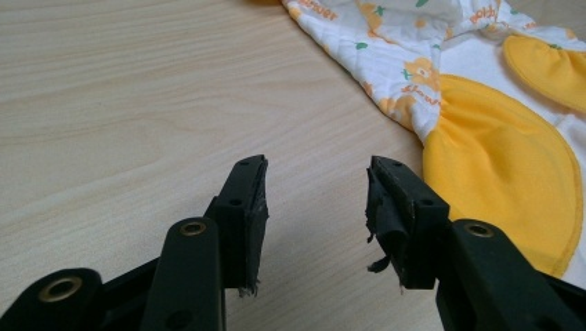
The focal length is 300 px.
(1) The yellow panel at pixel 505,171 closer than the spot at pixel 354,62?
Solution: yes
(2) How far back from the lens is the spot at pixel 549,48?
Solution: about 22 centimeters
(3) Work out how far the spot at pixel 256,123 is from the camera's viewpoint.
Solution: about 16 centimeters
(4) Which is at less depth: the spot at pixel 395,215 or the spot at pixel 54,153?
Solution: the spot at pixel 395,215
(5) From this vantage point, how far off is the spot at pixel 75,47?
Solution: about 17 centimeters
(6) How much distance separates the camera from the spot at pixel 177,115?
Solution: about 15 centimeters
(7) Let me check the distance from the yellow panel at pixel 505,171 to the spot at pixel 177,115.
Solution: about 17 centimeters
